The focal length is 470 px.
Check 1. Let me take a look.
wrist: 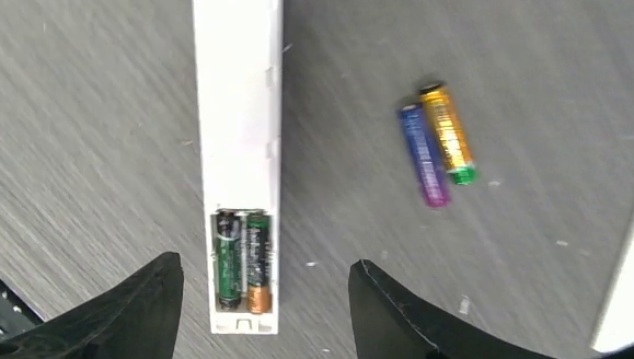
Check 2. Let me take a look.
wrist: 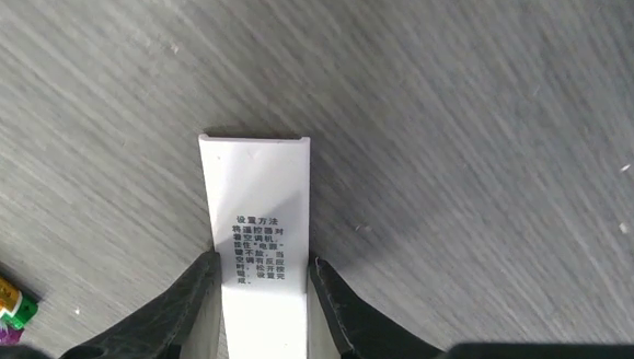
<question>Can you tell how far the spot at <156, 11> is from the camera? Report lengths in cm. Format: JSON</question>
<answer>{"answer_cm": 10.9}</answer>
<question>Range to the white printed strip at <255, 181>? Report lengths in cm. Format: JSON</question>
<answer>{"answer_cm": 12.9}</answer>
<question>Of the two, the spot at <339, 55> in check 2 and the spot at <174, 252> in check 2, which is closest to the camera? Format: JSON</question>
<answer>{"answer": "spot at <339, 55> in check 2"}</answer>
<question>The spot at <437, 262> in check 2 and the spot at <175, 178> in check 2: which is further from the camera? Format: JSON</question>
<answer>{"answer": "spot at <437, 262> in check 2"}</answer>
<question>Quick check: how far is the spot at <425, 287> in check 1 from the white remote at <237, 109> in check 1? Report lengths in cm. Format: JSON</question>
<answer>{"answer_cm": 12.2}</answer>
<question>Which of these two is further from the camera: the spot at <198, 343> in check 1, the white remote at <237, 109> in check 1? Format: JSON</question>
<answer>{"answer": "spot at <198, 343> in check 1"}</answer>
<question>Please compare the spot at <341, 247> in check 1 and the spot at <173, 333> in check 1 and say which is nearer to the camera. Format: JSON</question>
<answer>{"answer": "spot at <173, 333> in check 1"}</answer>
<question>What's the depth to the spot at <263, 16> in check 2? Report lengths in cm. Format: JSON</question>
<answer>{"answer_cm": 11.1}</answer>
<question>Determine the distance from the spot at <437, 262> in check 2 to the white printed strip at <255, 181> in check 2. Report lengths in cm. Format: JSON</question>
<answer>{"answer_cm": 6.5}</answer>
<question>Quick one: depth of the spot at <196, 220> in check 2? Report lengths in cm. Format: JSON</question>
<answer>{"answer_cm": 13.9}</answer>
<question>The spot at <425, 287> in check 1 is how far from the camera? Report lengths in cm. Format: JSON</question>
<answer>{"answer_cm": 22.4}</answer>
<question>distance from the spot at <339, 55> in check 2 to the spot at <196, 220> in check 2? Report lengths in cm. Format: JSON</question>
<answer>{"answer_cm": 6.3}</answer>
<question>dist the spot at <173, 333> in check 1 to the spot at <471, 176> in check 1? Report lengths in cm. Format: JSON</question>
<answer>{"answer_cm": 13.1}</answer>
